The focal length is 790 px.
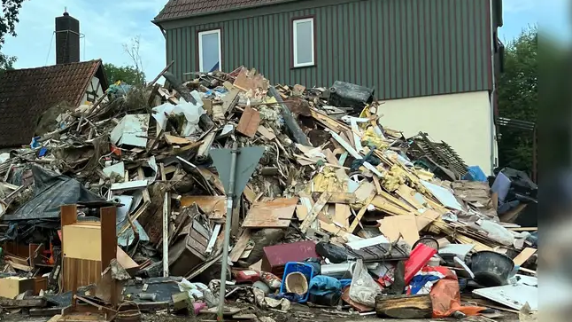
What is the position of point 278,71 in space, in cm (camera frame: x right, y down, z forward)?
(-26, -261, 2331)

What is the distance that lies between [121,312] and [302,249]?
10.8 feet

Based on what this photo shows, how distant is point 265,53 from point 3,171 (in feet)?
35.1

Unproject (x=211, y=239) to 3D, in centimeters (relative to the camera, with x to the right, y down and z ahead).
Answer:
(-111, 114, 1172)

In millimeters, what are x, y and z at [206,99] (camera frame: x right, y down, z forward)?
(-1453, -1111, 14403)

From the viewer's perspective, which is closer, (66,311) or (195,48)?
(66,311)

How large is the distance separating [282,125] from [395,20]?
841 cm

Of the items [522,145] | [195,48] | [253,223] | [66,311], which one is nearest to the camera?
[522,145]

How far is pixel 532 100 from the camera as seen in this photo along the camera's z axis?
1.35m

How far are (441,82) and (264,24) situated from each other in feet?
17.0

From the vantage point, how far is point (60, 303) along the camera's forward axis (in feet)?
33.3

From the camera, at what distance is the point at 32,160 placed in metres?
14.1

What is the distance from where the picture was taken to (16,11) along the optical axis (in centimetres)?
2830

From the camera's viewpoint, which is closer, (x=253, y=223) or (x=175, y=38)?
(x=253, y=223)

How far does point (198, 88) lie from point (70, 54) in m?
20.2

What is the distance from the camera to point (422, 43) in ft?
72.5

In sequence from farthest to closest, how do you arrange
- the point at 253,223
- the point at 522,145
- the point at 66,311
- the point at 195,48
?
the point at 195,48, the point at 253,223, the point at 66,311, the point at 522,145

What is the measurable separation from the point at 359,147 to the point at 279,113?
171 cm

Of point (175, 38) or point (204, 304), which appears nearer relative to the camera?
point (204, 304)

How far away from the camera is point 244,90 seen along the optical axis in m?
15.6

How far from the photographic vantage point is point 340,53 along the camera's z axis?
22.8m

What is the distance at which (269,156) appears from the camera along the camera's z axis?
1354 centimetres

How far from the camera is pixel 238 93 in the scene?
1484cm
